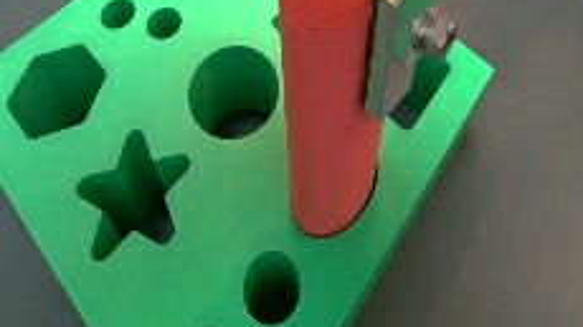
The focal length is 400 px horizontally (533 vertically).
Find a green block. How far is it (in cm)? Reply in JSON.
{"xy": [231, 275], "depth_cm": 19.0}
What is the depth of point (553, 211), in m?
0.269
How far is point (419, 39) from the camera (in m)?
0.113
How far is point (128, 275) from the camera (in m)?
0.187
